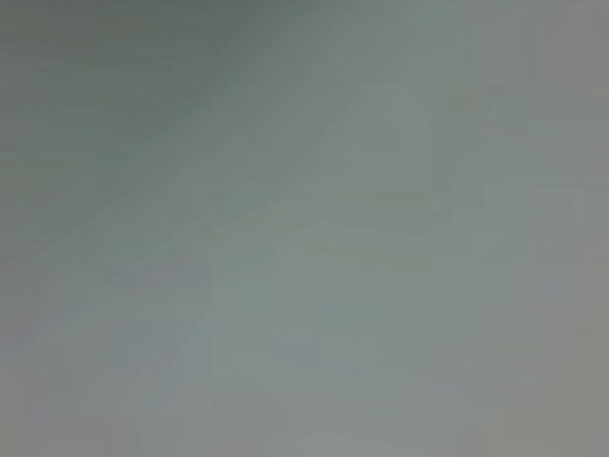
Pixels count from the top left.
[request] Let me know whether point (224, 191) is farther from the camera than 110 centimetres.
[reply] no
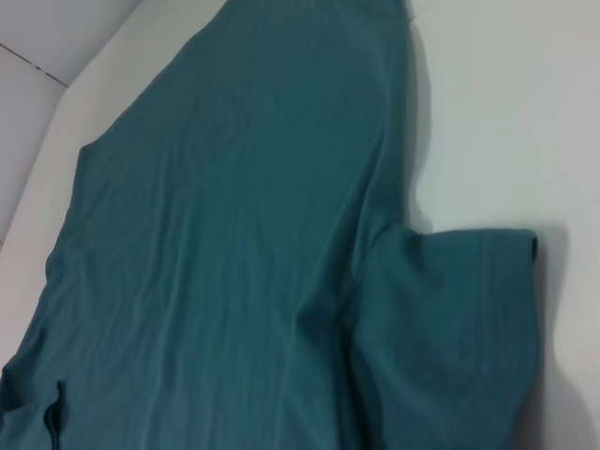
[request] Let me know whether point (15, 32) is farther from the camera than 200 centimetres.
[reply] no
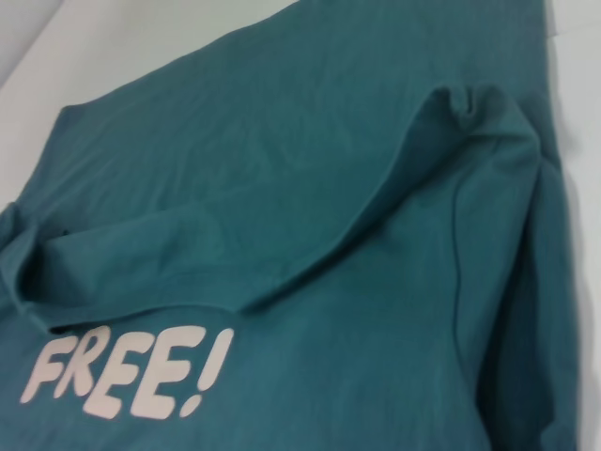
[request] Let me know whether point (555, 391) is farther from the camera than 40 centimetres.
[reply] no
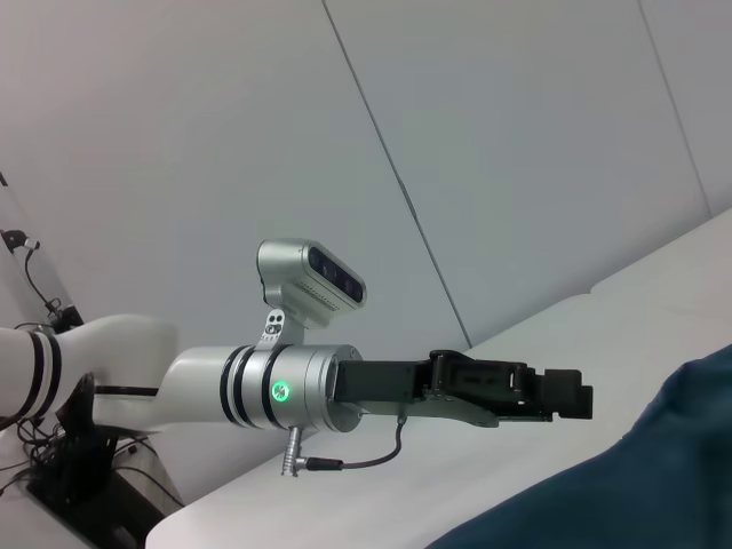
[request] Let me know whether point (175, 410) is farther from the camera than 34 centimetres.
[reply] yes
